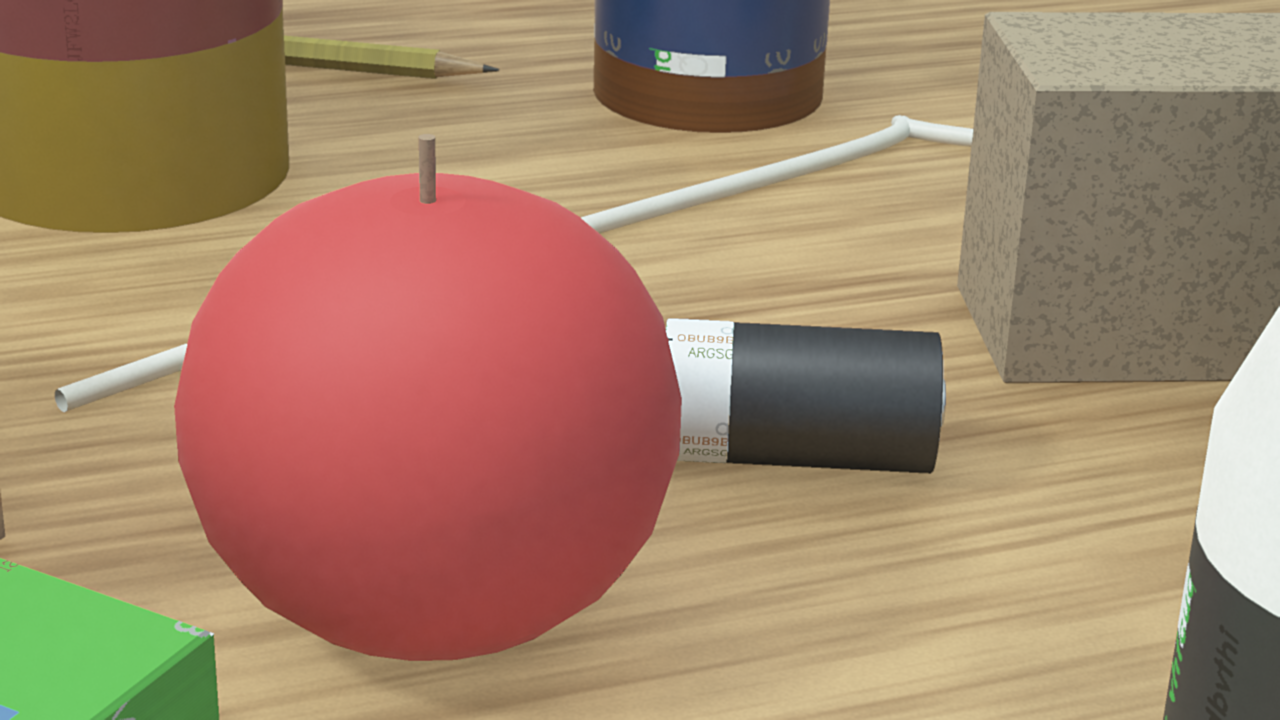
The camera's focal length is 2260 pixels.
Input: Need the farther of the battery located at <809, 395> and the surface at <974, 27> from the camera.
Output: The surface at <974, 27>
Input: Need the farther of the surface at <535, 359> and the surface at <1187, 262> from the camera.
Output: The surface at <1187, 262>
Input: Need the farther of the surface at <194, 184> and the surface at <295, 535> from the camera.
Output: The surface at <194, 184>
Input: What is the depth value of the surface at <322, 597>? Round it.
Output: Roughly 33 centimeters
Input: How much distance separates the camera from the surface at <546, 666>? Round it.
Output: Roughly 36 centimeters
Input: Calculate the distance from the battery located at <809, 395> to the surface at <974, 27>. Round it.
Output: Roughly 28 centimeters
